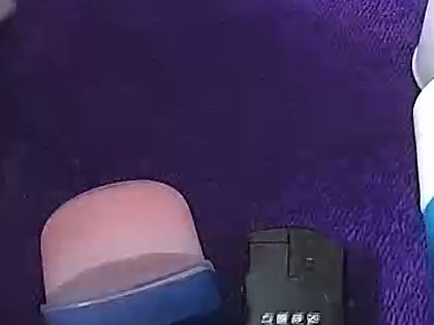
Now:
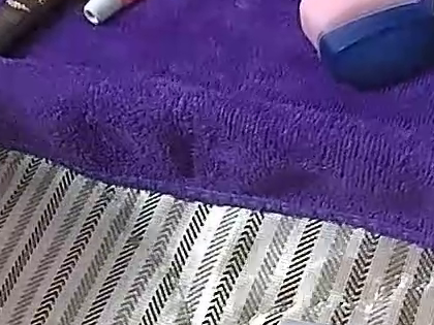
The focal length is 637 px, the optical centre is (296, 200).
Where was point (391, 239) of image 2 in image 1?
out of view
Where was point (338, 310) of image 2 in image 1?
out of view
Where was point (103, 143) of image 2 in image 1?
out of view
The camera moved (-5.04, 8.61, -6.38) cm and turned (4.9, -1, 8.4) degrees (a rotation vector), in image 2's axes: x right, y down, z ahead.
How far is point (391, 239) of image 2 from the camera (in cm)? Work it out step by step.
In image 1: out of view, so can't triangulate
Estimated depth ≈ 16.6 cm
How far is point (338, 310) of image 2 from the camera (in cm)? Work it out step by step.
In image 1: out of view, so can't triangulate
Estimated depth ≈ 15.8 cm
